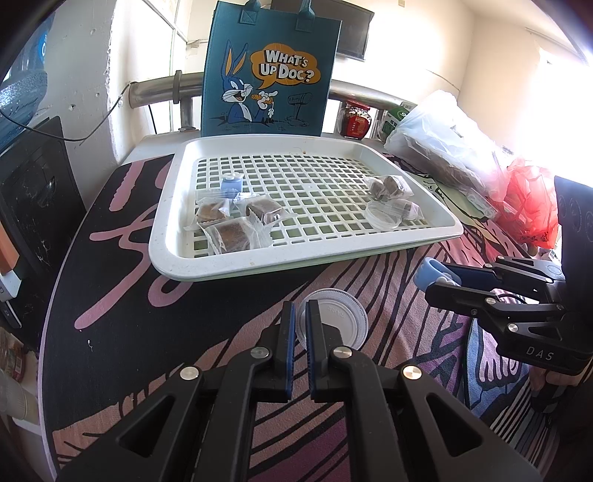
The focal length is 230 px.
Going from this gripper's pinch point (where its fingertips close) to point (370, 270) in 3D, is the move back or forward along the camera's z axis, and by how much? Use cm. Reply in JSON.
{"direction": "forward", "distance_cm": 6.6}

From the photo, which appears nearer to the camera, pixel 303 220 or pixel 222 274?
pixel 222 274

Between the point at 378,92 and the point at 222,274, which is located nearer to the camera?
the point at 222,274

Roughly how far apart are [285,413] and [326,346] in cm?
6.0

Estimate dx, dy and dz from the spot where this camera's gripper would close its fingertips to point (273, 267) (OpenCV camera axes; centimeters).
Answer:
(-1.5, -2.3, 0.8)

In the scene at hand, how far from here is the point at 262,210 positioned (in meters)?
0.18

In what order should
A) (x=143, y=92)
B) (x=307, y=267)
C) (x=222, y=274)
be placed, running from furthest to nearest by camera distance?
(x=143, y=92)
(x=307, y=267)
(x=222, y=274)

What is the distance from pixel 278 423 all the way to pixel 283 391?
5.8cm

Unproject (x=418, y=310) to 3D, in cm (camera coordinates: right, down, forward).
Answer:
(10.3, 5.3, 17.1)

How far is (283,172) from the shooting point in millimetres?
285

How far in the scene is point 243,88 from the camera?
0.35 meters

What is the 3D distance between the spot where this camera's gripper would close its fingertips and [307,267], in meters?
0.06

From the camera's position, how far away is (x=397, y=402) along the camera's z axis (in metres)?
0.06

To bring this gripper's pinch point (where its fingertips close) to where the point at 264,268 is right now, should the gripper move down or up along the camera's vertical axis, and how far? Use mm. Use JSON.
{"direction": "up", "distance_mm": 23}

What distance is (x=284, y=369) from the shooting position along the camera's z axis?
0.07m

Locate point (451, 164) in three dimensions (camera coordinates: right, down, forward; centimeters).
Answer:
(33.8, -18.4, 39.2)

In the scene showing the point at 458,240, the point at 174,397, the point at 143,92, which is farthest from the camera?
the point at 143,92

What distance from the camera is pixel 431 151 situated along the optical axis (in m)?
0.41

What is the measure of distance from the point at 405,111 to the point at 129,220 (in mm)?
666

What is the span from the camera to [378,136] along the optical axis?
1.939 feet

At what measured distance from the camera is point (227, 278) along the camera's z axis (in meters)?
0.17

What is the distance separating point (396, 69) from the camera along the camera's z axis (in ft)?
4.41

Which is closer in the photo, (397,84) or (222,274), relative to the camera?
(222,274)

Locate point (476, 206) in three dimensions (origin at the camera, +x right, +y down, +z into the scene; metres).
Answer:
(0.372, -0.088, 0.363)

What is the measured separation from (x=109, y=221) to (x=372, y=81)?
195.4 cm

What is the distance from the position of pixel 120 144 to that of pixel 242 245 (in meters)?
0.40

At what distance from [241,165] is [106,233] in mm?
191
